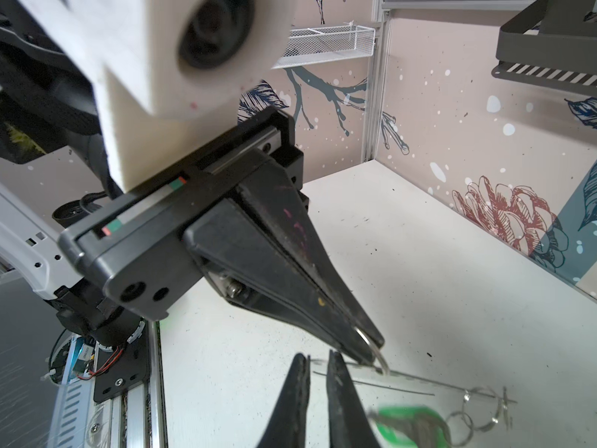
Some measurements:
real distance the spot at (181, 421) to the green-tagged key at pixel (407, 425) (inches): 12.2
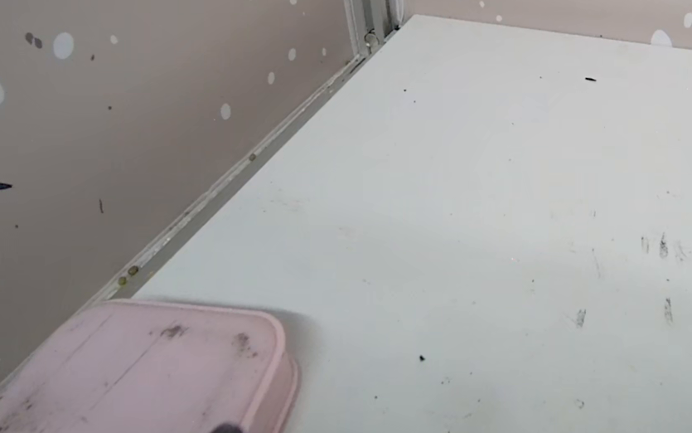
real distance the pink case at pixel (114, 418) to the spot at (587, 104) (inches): 11.5
